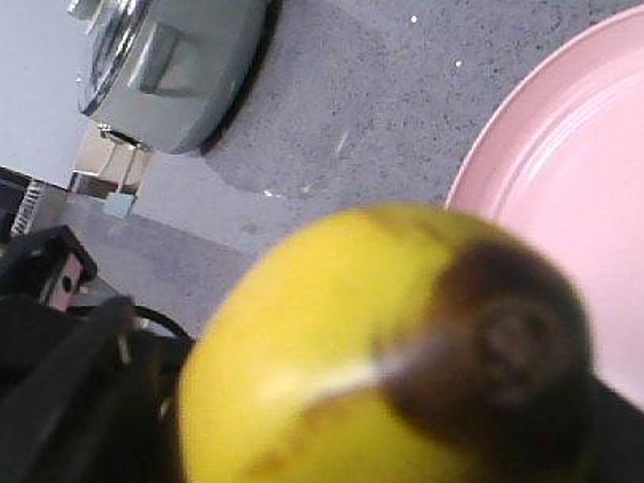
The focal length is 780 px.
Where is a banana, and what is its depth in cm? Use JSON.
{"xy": [389, 383], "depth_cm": 7.3}
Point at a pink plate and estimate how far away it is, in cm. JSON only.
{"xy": [590, 160], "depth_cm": 34.7}
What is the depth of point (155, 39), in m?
0.795
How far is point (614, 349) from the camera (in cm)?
30.0
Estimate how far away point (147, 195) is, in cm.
110.0
